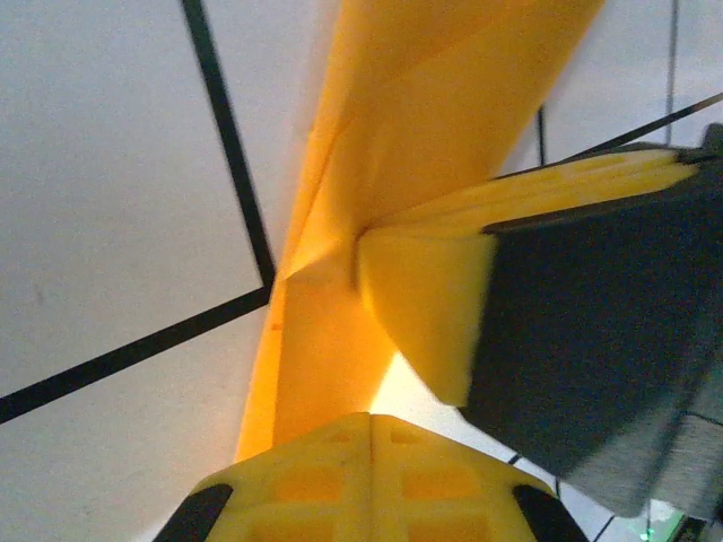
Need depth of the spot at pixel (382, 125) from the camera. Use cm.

roughly 9.9 cm

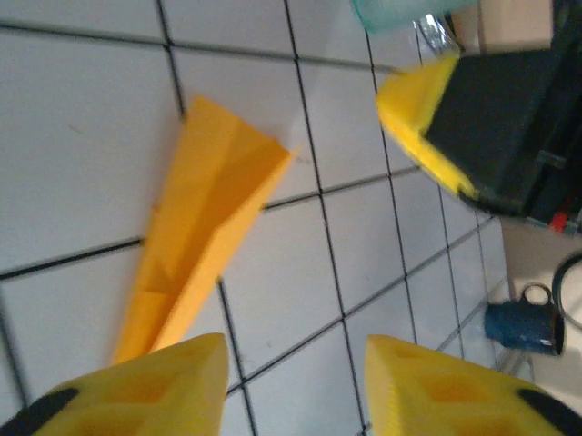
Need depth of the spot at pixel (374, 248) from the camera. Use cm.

roughly 31.8 cm

